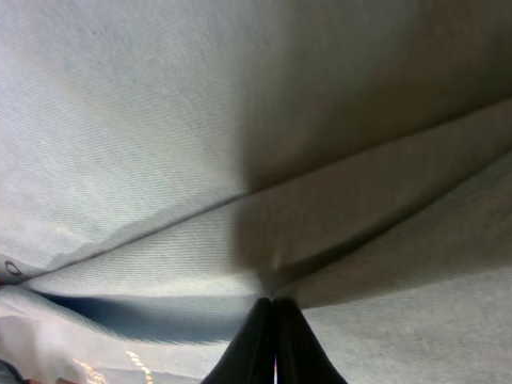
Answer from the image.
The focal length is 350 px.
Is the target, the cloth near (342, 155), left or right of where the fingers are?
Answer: Right
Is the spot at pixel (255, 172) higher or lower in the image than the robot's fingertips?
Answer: Higher
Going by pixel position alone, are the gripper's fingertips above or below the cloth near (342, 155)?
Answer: Below
